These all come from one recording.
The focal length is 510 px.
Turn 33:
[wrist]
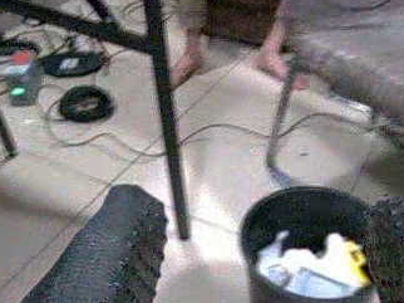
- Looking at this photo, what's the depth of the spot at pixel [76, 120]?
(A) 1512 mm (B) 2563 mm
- (A)
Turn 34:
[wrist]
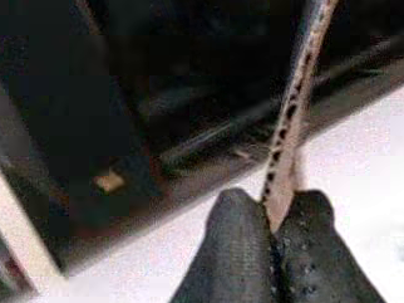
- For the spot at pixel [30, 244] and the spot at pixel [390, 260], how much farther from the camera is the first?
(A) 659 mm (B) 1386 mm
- (A)
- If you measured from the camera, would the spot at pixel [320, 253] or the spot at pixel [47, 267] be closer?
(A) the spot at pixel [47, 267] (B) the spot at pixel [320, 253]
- (B)
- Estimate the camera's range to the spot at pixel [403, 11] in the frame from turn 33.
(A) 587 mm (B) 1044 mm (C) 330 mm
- (B)
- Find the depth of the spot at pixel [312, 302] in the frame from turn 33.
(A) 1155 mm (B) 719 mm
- (B)
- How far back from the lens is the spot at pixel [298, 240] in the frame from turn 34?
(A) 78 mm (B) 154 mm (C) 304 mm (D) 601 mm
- (A)
